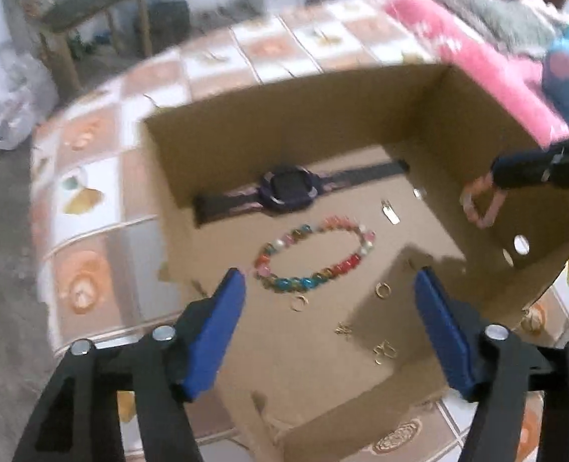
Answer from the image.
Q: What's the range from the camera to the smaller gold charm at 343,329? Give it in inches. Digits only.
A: 9.0
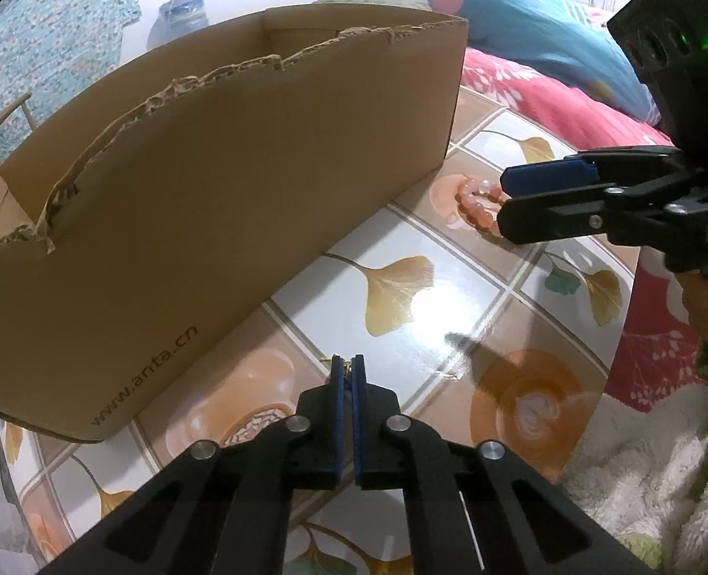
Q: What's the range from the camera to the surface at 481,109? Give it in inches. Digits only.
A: 9.5
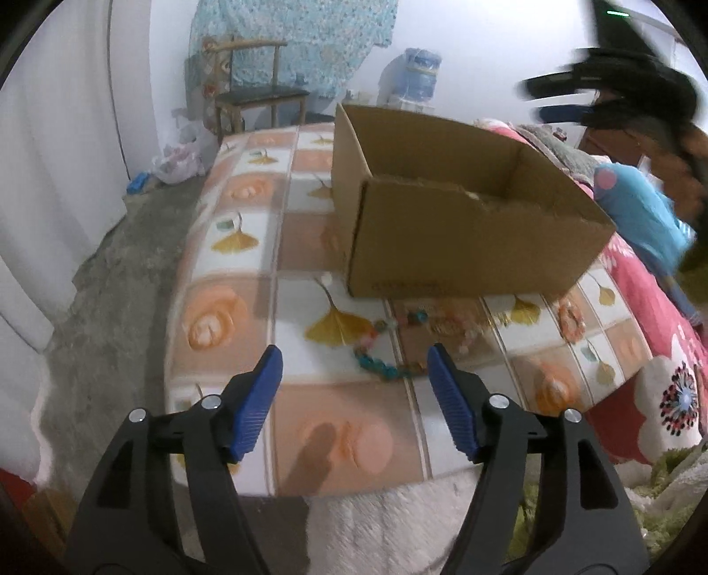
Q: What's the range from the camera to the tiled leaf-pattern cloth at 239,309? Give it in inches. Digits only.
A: 8.1
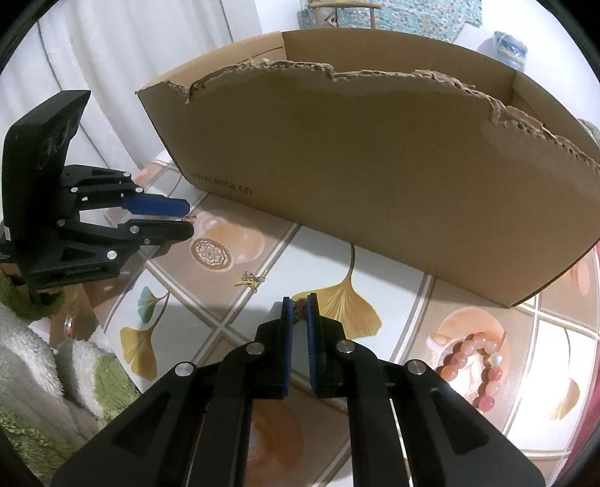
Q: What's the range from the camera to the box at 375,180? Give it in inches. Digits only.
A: 3.6
